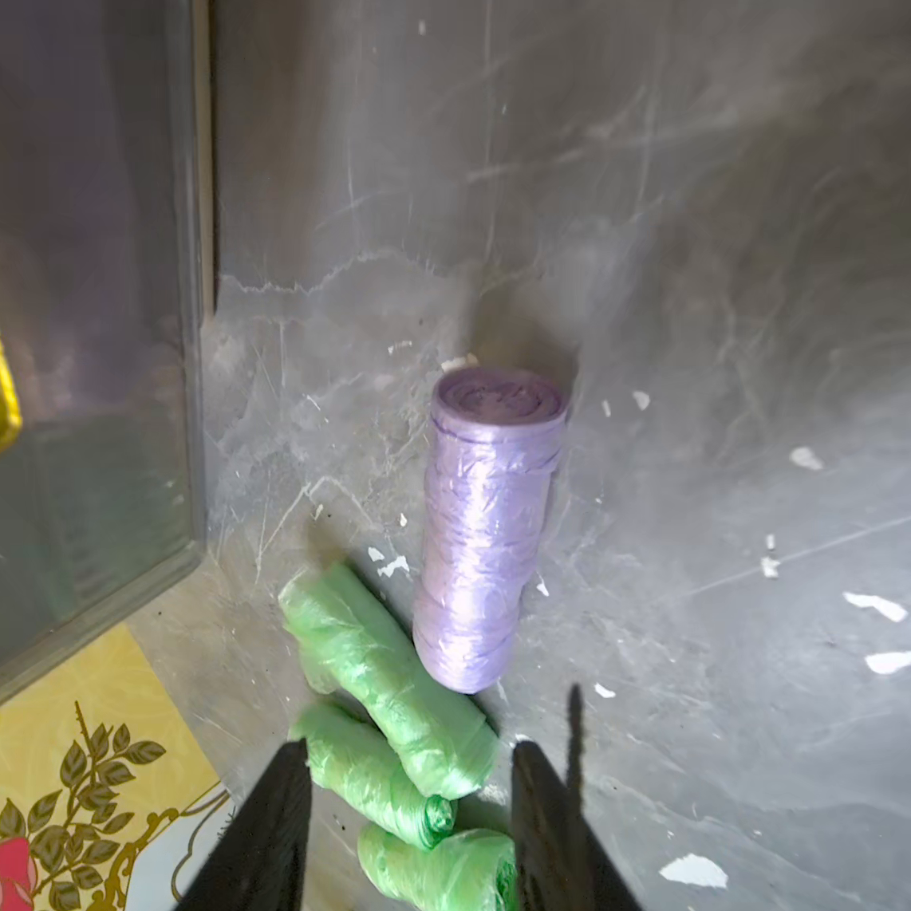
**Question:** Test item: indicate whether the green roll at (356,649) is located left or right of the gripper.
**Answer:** left

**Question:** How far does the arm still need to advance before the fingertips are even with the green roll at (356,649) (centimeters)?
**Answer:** around 11.2 centimeters

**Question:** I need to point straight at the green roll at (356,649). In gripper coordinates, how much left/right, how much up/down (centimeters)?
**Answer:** 1.9 centimeters to the left and 8.3 centimeters down

